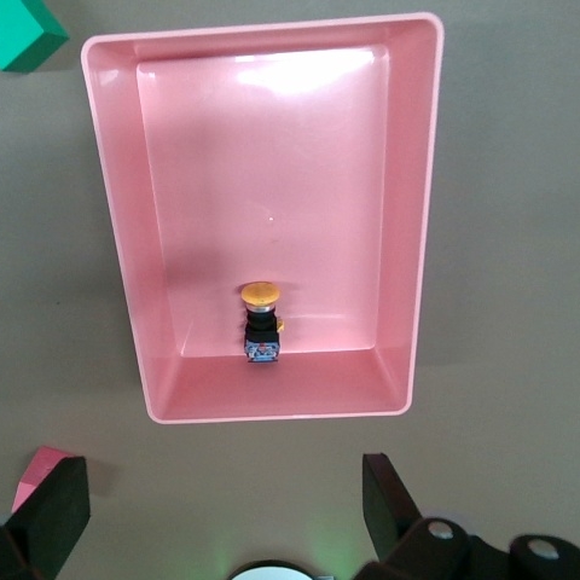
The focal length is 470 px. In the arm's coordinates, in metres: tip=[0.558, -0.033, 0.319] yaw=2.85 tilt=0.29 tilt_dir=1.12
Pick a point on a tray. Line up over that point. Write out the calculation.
Tray: at (123, 242)
Where the gripper would land: (257, 222)
Error right in the image ≈ -0.106 m
Error up in the image ≈ 0.007 m, after correcting for the viewing angle (in raw pixels, the point is below the landing spot)
Image right, in the arm's axes = (cos(yaw), sin(yaw)) = (cos(2.85), sin(2.85)) = (-0.958, 0.287)
Image up, in the arm's axes = (-sin(yaw), cos(yaw)) = (-0.287, -0.958)
Move = error right · image right + error up · image up = -0.106 · (-0.958, 0.287) + 0.007 · (-0.287, -0.958) = (0.100, -0.037) m
Goal = tip + move = (0.558, -0.033) + (0.100, -0.037) = (0.658, -0.070) m
Distance to move = √(0.100² + (-0.037)²) = 0.107 m
Already lined up (within 0.02 m)? 0.107 ≥ 0.02, so no
